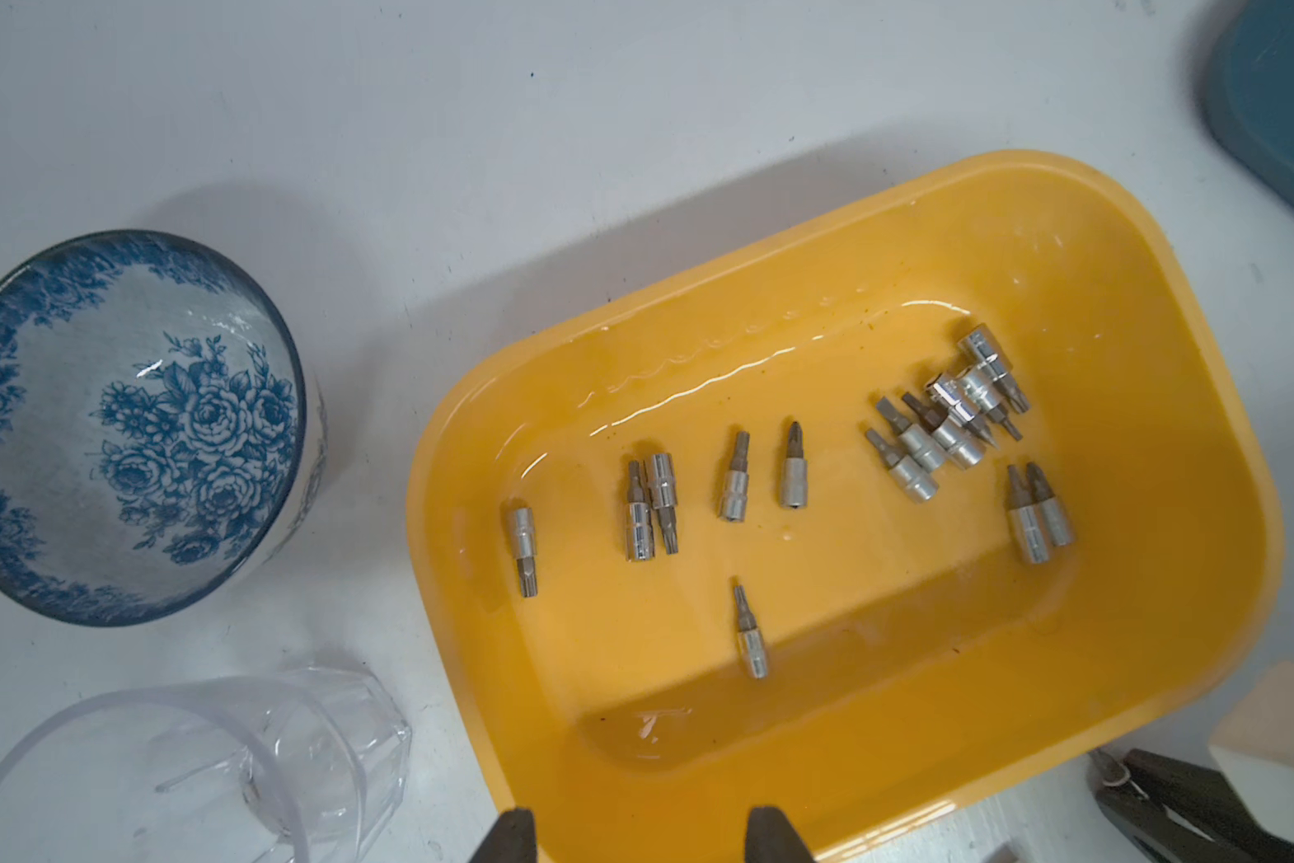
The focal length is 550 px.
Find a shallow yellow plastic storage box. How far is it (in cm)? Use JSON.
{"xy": [958, 664], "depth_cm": 21.1}
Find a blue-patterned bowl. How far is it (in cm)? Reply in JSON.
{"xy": [128, 424], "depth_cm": 20.9}
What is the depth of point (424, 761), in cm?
22.0
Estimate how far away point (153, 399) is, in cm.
21.1
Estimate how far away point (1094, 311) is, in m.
0.20
